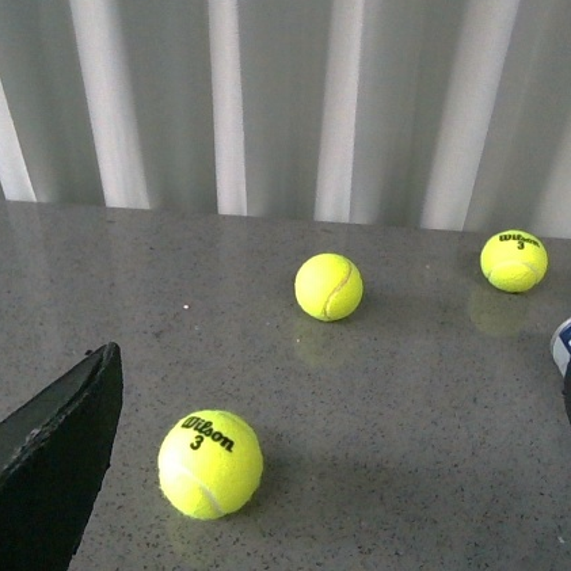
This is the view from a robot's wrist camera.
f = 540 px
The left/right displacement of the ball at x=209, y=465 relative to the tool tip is 0.06 meters left.
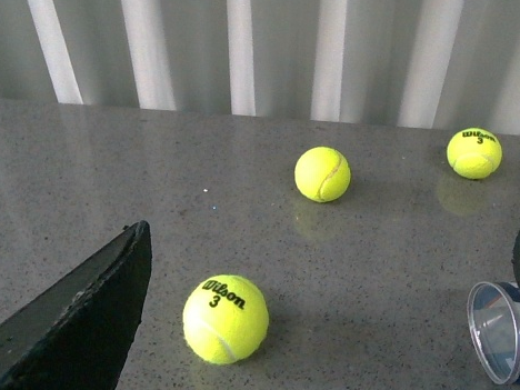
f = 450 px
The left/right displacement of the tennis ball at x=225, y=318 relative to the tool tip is 0.06 meters left.
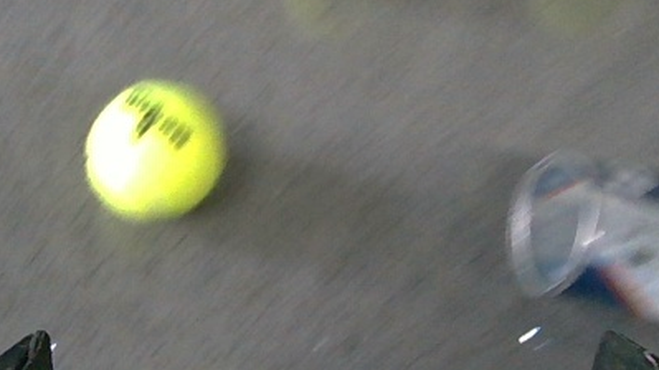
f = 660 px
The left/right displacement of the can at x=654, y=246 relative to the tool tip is 0.19 meters right.
